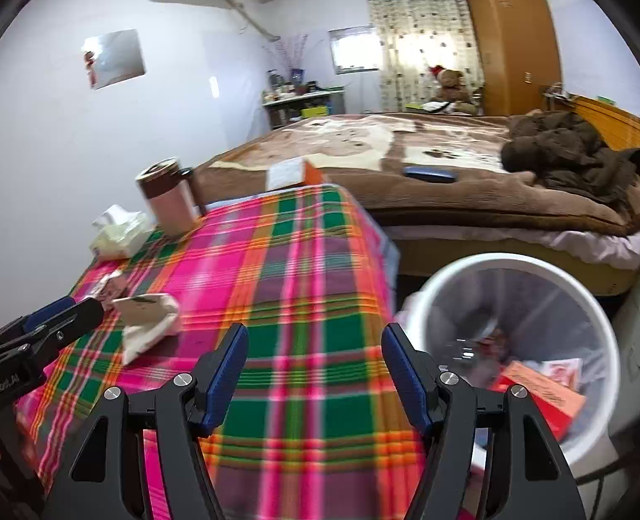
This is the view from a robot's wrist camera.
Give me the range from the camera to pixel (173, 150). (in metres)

about 1.370 m

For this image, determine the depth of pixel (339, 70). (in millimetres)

about 2116 mm

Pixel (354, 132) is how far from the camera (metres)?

about 1.123 m

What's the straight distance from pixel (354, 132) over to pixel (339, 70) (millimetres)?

about 1660 mm

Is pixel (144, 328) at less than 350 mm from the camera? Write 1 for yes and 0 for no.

1

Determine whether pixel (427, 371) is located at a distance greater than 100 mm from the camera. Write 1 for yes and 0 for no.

0

